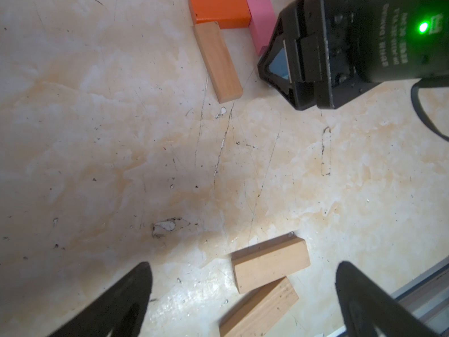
The off-center distance of the pink brick @ (263, 16) from the gripper centerline is 2.3 cm right.
The lateral move that lines the hand up with the orange brick @ (228, 10) is 1.6 cm left.
Per the wrist feed, pointing the jaws at the orange brick @ (228, 10) needs a move up.
The remaining forward travel before the fingers are even with the orange brick @ (228, 10) is 18.5 cm.
